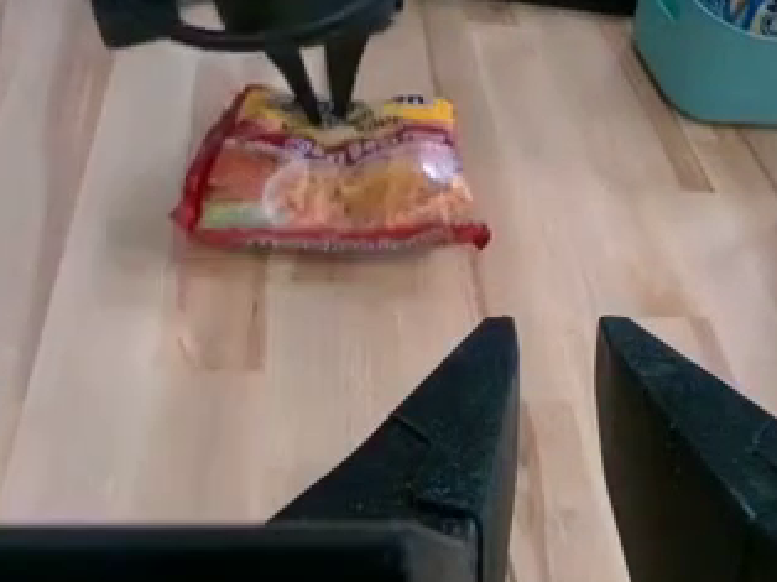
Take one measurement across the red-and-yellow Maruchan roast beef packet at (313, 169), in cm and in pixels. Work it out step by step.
Real size ~ 12.6 cm
Edge pixels: (189, 164), (463, 177)
Apparent size = sqrt((463 - 189)**2 + (177 - 164)**2) = 274 px
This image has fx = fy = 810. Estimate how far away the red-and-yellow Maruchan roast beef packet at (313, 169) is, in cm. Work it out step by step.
Depth = focal length * real size / apparent size = 810 * 12.6 / 274 = 37.2 cm
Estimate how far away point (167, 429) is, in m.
0.305
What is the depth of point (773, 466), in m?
0.066
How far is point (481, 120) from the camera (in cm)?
49.4
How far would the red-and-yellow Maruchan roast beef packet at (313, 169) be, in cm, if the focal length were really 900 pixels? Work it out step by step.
Depth = focal length * real size / apparent size = 900 * 12.6 / 274 = 41.4 cm
